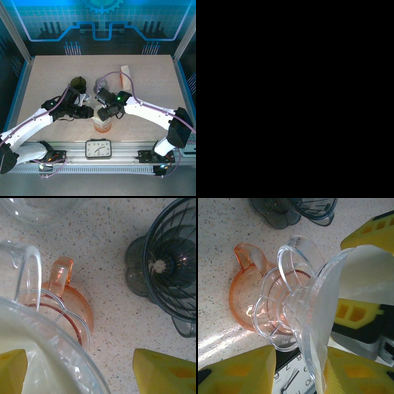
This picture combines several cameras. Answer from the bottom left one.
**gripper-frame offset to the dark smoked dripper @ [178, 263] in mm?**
right 120, then up 25, then forward 121

